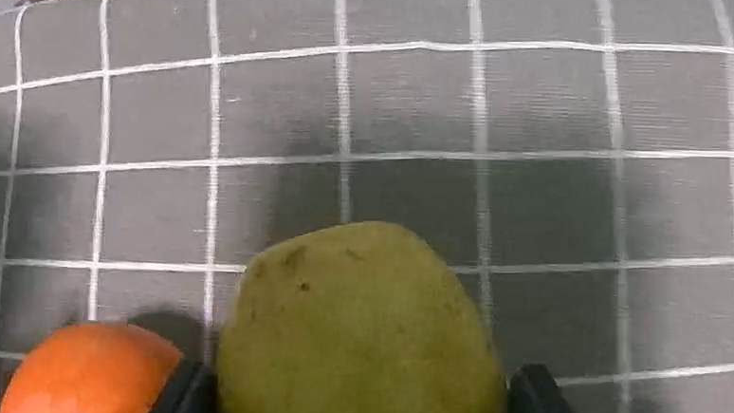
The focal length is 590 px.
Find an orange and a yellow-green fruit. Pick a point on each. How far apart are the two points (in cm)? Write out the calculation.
Orange: pixel (93, 378), depth ≈ 11.2 cm
Yellow-green fruit: pixel (362, 391), depth ≈ 9.6 cm
Difference in the image plane ≈ 5.7 cm
Depth difference = 11.2 - 9.6 = 1.6 cm
Straight-line distance = √(difference in the image plane² + depth difference²) = √(5.7² + 1.6²) = 5.9 cm
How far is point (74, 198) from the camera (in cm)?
18.0
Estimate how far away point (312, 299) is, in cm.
10.1
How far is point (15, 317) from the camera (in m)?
0.173
